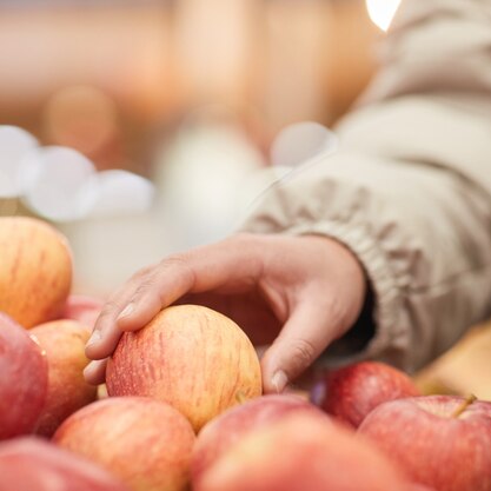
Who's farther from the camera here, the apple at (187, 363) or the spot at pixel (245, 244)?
the spot at pixel (245, 244)
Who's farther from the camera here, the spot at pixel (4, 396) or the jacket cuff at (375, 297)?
the jacket cuff at (375, 297)
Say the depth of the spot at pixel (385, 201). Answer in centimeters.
83.5 cm
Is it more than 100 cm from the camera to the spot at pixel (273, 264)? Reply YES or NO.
NO
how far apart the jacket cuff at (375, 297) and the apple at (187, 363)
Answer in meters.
0.213 m
